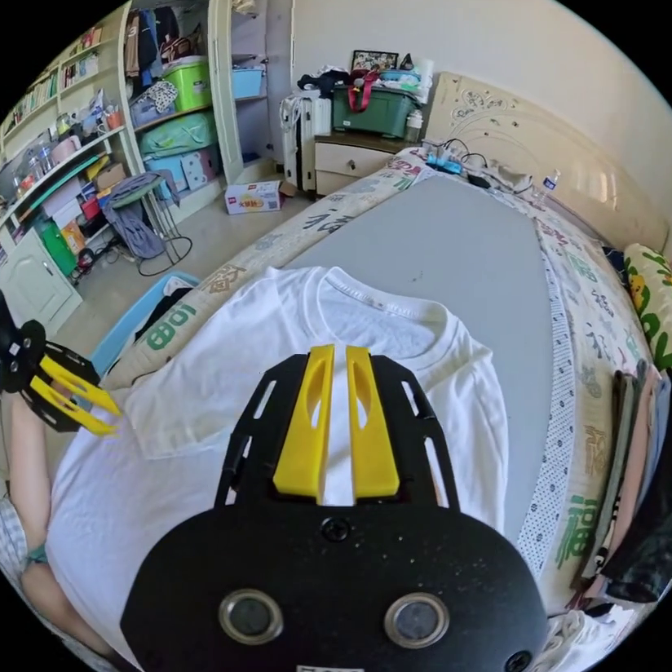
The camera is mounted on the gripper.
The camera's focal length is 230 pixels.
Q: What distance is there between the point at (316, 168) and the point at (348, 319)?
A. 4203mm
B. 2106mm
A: B
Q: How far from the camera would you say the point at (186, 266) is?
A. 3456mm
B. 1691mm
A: B
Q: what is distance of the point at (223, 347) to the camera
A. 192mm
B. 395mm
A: B
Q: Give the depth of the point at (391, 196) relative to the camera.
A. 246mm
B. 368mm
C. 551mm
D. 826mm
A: D
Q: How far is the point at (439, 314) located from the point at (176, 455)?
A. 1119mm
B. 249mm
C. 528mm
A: C
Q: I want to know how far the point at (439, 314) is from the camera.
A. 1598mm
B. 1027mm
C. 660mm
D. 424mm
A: D
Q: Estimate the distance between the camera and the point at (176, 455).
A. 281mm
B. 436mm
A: A
